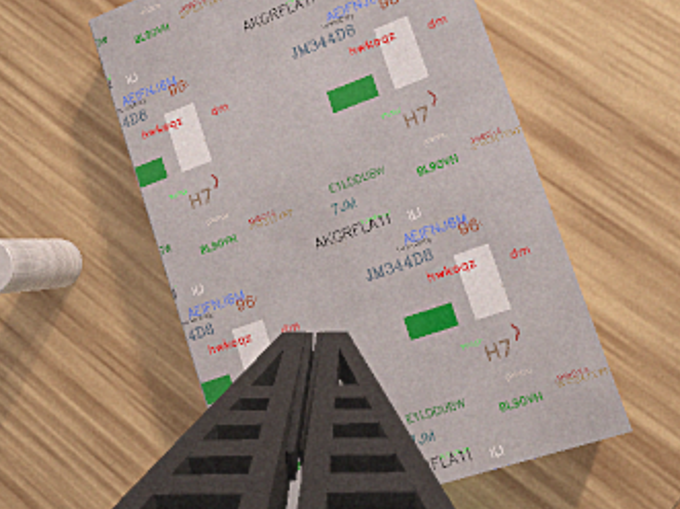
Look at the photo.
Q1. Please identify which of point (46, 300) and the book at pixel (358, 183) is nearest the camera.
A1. the book at pixel (358, 183)

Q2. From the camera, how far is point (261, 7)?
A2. roughly 239 mm

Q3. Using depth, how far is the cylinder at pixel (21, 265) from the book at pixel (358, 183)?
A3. roughly 134 mm

